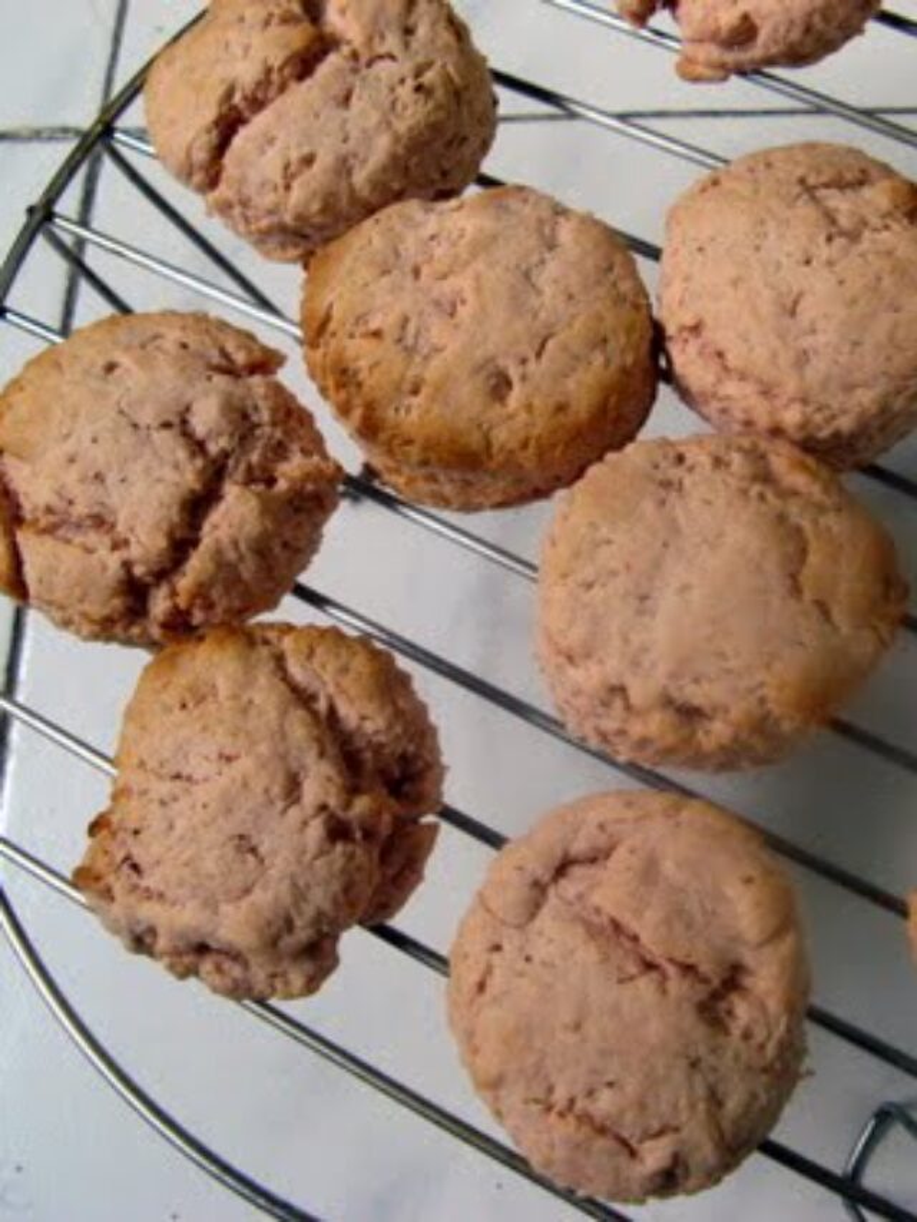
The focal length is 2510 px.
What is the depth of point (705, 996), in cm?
39.2
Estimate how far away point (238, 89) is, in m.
0.45
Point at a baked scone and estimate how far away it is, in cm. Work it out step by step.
Location: (632, 993)
Edges: (632, 792), (632, 1199)
Size in pixels = 1199 - 792 = 407 px
Physical size ≈ 6.4 cm
Depth = focal length · physical size / size in pixels = 2510 · 6.4 / 407 = 39.5 cm
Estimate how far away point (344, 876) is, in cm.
40.8
